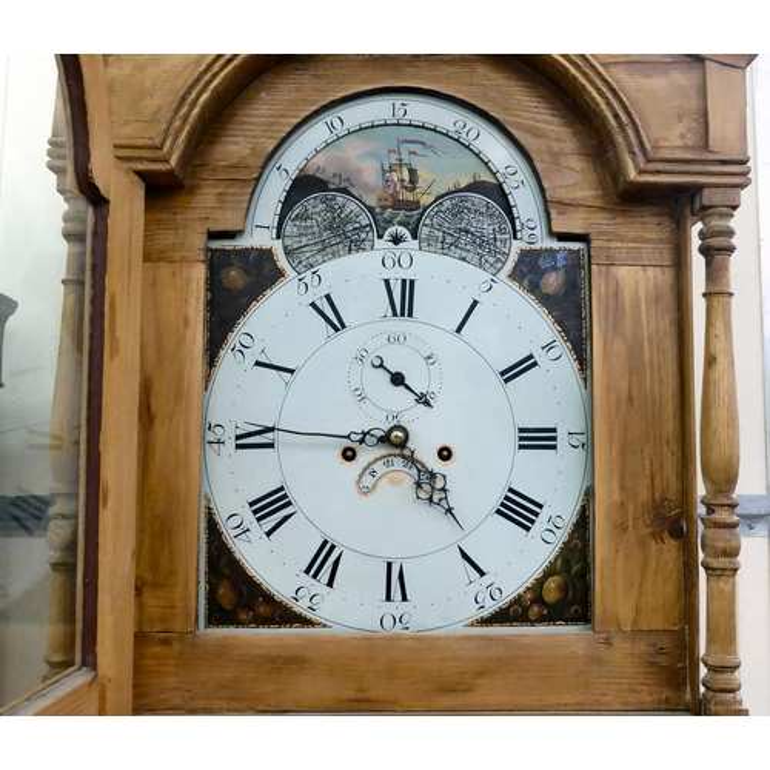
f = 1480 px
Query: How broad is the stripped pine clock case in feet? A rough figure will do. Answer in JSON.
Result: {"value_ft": 2}
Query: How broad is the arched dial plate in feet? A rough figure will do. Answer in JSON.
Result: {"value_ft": 1}
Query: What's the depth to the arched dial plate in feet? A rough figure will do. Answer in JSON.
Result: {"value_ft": 4}
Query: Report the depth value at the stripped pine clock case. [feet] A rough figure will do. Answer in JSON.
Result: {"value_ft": 4}
